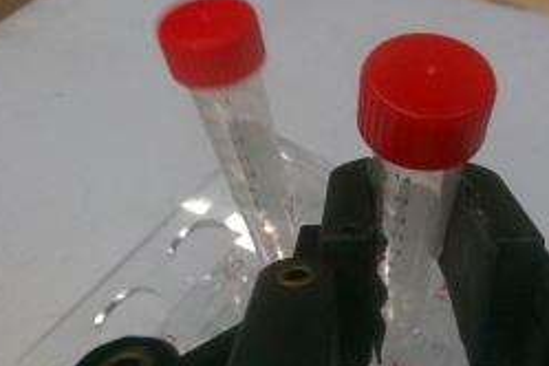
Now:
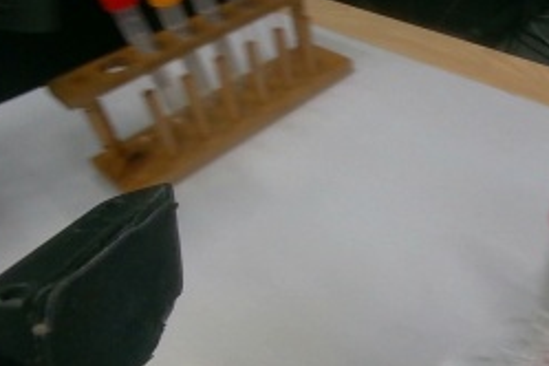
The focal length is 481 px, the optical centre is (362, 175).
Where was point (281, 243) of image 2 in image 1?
out of view
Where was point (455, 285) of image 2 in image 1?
[211, 195]
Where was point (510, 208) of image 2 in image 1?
[285, 90]
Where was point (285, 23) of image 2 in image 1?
out of view
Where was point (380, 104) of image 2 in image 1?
out of view
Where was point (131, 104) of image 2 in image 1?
out of view
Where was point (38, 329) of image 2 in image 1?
on the gripper
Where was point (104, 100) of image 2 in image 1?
out of view
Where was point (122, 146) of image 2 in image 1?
out of view
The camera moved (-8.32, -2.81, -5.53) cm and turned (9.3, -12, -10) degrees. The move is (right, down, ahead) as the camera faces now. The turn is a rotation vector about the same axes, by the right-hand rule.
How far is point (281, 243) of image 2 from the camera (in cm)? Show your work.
Match in image 1: out of view, so can't triangulate
Depth by eye ≈ 32.2 cm
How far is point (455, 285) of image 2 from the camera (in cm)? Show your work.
Match in image 1: (211, 195)
Lens distortion: small
Without the rotation = (211, 195) rotated by (-9.3, 12, 10) degrees = (307, 254)
Disparity in x = 307 − 455 = -148 px
Pixels from centre = 307 − 362 = -55 px
Depth = (focal length × move right − pixels from centre × move ahead) ÷ disparity = (481 × (-8.32) − (-55) × (-5.53)) ÷ (-148) = (-4001.92 − 304.15) ÷ (-148) = -4306.07 ÷ (-148) = 29.1 cm
